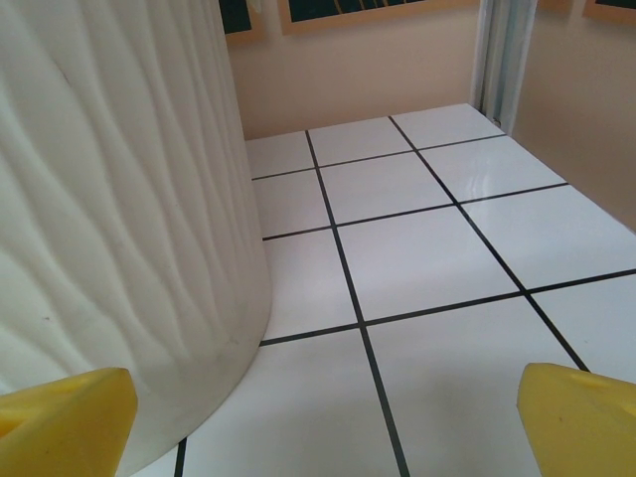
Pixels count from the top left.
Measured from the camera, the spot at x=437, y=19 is 0.426 metres away.
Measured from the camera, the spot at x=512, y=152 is 0.366 metres away.
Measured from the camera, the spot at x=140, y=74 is 0.108 metres away.
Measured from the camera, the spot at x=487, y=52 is 0.442 metres away.
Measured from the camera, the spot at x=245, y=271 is 0.200 metres away.
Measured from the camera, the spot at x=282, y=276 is 0.272 metres away.
